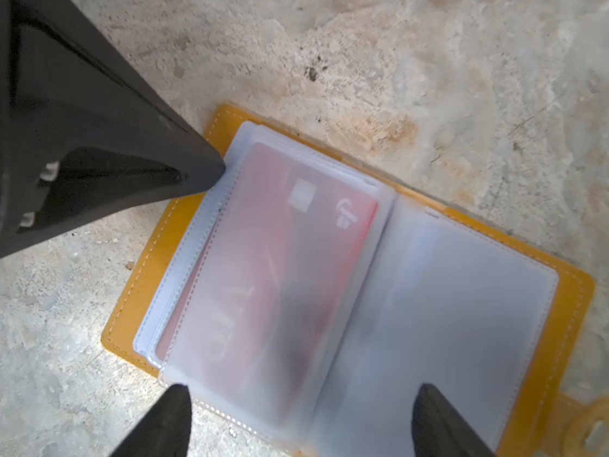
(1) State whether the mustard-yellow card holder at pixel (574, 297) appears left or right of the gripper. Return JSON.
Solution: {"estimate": "right"}
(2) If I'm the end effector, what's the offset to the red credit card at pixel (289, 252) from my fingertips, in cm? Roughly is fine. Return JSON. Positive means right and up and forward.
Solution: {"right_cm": 0, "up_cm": 1, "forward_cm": 5}
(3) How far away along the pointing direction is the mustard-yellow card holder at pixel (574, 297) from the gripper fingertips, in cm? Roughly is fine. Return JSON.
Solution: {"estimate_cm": 4}
